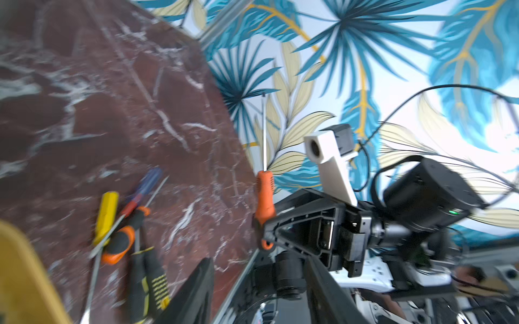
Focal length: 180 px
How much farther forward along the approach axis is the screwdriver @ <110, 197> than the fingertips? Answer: Looking down the gripper's axis, the fingertips are behind the screwdriver @ <110, 197> by 0.153 m.
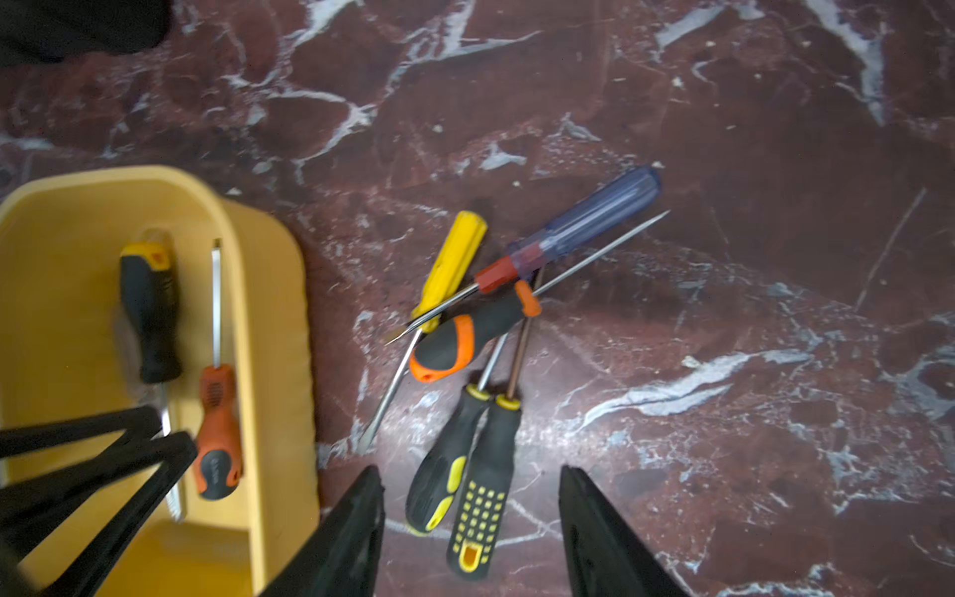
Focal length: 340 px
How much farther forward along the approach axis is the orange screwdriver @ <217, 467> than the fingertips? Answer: Looking down the gripper's axis, the fingertips are behind the orange screwdriver @ <217, 467> by 0.071 m.
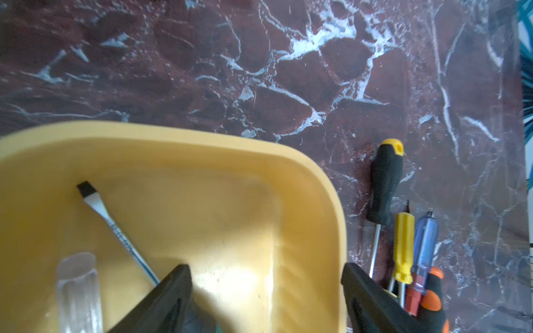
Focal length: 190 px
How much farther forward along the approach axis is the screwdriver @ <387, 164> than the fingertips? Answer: Looking down the gripper's axis, the fingertips are behind the screwdriver @ <387, 164> by 0.114 m.
